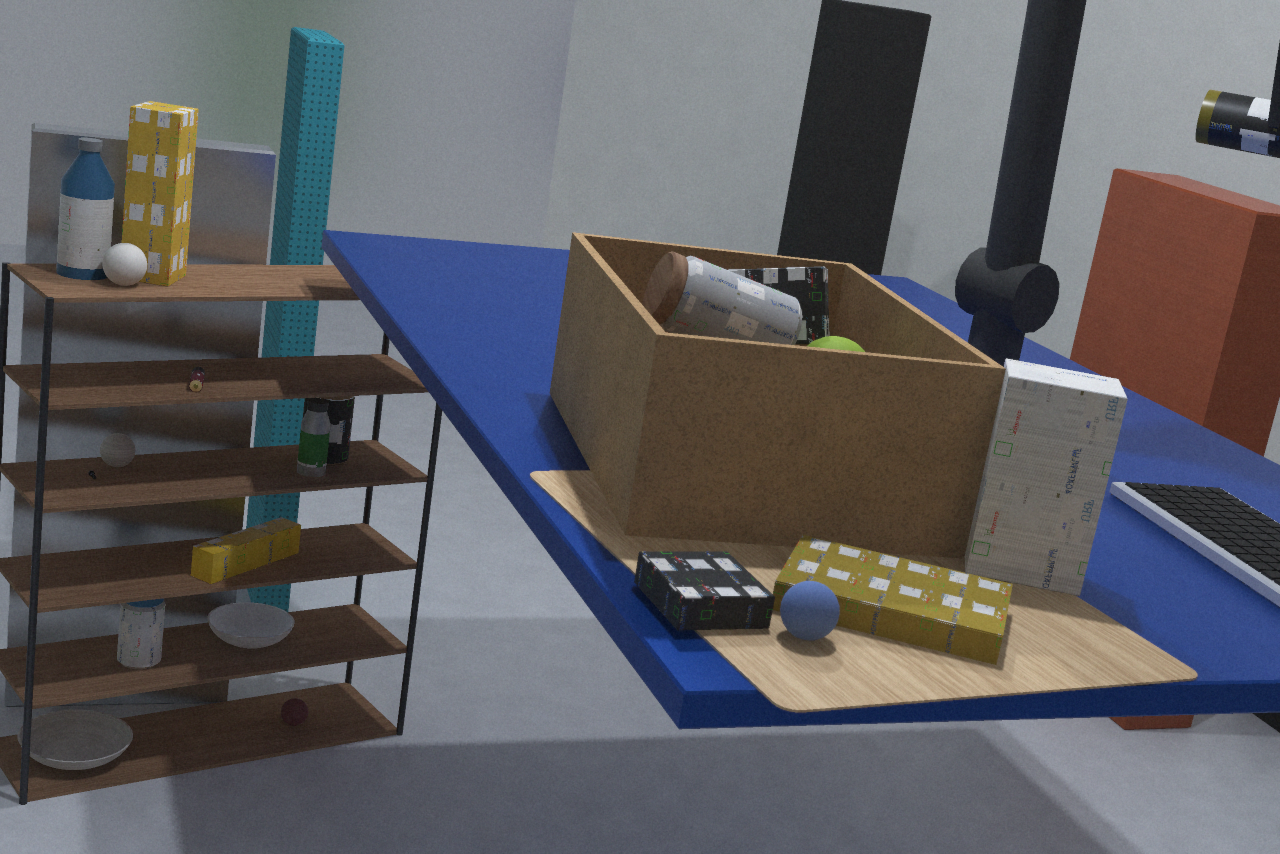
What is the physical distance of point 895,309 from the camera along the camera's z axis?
63.55 inches

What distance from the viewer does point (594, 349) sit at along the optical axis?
1.55m

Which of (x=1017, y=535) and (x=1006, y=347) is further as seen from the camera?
(x=1006, y=347)

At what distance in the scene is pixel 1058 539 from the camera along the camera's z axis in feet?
4.55

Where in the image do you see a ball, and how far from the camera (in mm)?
[809,610], 1196 mm

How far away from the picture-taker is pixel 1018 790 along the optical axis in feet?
9.25

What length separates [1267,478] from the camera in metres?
1.86

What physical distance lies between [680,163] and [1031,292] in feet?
13.89

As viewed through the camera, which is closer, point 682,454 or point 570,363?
point 682,454

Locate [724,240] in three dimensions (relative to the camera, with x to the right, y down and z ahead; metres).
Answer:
(0.290, -0.641, 5.783)

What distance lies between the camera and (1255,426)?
298.6cm

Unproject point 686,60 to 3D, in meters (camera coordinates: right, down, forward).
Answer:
(0.163, -1.284, 5.896)

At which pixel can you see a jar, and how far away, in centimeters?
(718, 303), 149.3 centimeters

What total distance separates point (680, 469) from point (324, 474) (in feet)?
4.07

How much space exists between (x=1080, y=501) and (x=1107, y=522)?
0.26 metres

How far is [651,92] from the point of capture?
6.07 meters

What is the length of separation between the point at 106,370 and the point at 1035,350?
1.29m

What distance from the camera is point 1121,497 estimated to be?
168.4 cm

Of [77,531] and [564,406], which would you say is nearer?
[564,406]
